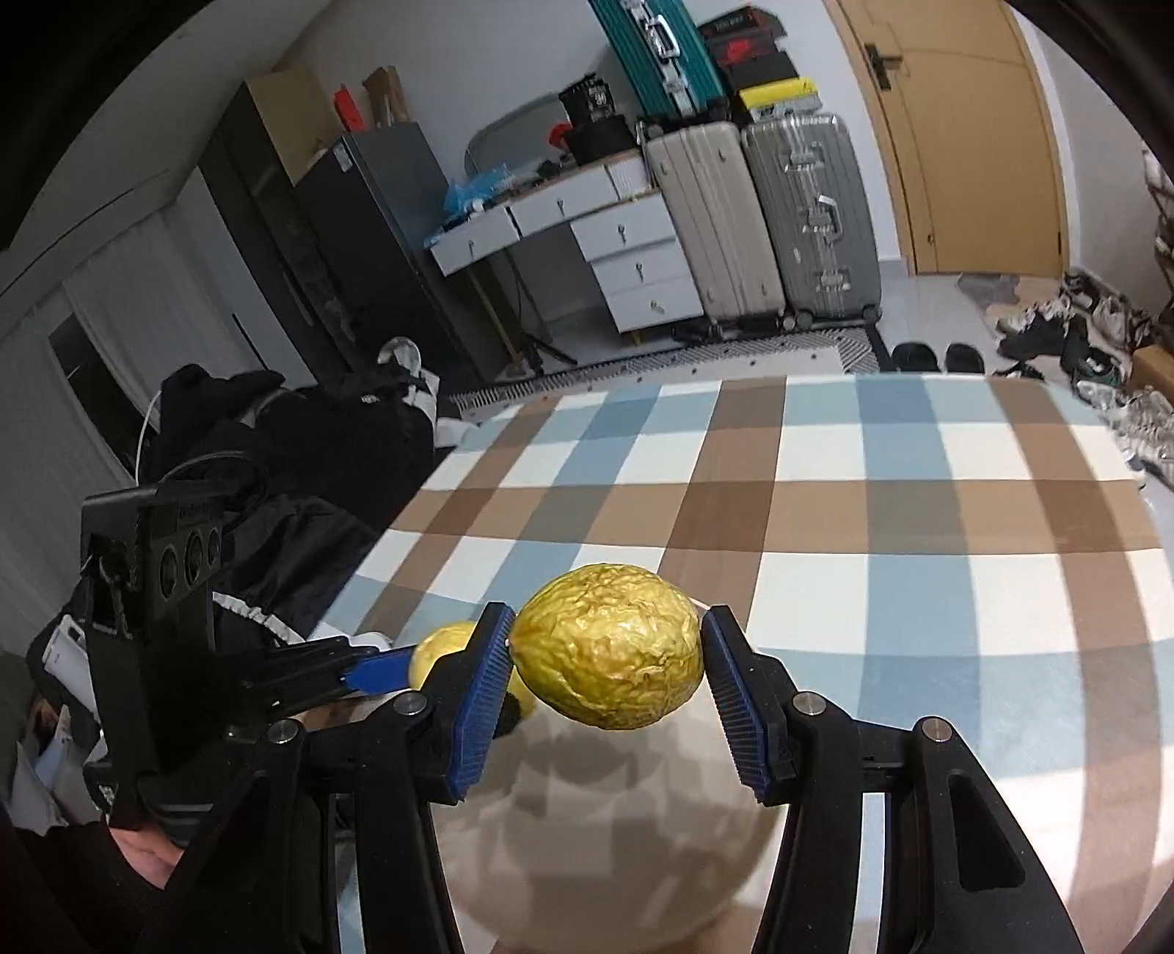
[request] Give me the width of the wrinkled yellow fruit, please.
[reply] Approx. 4.9 cm
